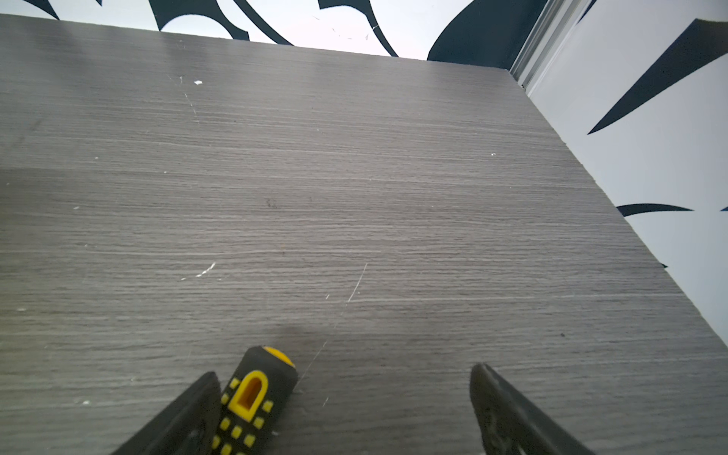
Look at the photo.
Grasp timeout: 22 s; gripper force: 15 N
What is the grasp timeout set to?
The grasp timeout is set to 22 s.
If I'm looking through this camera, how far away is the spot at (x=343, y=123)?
~25.3 cm
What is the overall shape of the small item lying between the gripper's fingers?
A long, narrow block
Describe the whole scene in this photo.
A grey-brown wood-grain surface with some light scratches and specks fills most of the view. At the bottom, a dark item with yellow markings lies near two dark gripper fingers. White panels with bold dark shapes stand along the back and right side.
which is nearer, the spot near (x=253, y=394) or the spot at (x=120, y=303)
The spot near (x=253, y=394)
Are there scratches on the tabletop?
Yes, there are a few light scratches on the tabletop.
